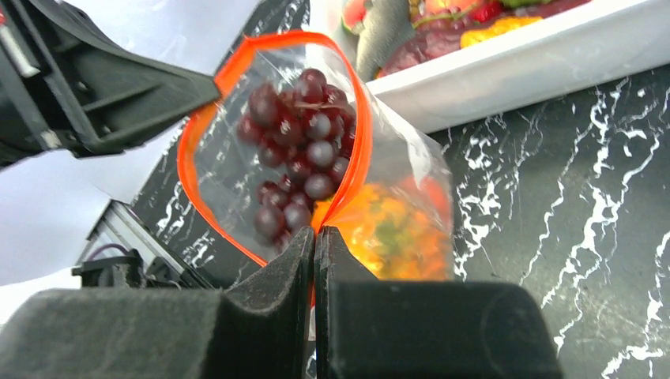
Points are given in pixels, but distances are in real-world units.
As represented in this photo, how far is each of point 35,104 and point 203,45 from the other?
1.968 feet

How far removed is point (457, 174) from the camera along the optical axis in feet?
1.350

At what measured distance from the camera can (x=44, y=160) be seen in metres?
0.601

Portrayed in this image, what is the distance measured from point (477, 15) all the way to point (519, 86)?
10.8 centimetres

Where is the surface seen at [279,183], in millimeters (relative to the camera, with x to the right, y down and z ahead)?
(-37, -6, 227)

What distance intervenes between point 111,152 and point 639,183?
0.456 meters

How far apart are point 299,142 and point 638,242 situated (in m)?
0.324

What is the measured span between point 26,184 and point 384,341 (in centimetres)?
78.5

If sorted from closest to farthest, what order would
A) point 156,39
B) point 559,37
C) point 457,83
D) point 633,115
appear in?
point 559,37 < point 457,83 < point 633,115 < point 156,39

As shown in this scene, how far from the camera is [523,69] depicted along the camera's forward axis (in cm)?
31.8

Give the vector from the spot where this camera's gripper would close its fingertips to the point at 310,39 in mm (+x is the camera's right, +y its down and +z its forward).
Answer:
(-8, -114, 66)

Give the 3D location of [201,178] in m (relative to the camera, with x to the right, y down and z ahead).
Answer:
(-0.090, -0.009, 0.228)

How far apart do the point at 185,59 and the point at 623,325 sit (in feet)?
2.627

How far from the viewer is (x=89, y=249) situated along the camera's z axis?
2.320 ft

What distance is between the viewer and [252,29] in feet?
2.348

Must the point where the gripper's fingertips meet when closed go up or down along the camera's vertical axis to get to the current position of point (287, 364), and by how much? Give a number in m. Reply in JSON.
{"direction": "down", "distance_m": 0.019}

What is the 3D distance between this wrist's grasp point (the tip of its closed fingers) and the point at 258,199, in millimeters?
90

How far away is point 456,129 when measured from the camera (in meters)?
0.431

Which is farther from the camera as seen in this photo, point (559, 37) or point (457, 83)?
point (457, 83)

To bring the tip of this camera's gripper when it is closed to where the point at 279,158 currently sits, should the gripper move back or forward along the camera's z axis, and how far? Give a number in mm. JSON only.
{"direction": "forward", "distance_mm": 77}

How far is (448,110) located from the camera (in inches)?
14.94

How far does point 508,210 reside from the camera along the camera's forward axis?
1.217 feet

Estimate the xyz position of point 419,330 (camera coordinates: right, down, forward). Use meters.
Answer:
(0.008, 0.012, 0.031)

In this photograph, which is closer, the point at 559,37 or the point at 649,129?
the point at 559,37

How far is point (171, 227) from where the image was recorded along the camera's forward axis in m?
0.611

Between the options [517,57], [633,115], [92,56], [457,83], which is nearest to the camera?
[92,56]

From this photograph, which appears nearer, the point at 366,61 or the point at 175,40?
the point at 366,61
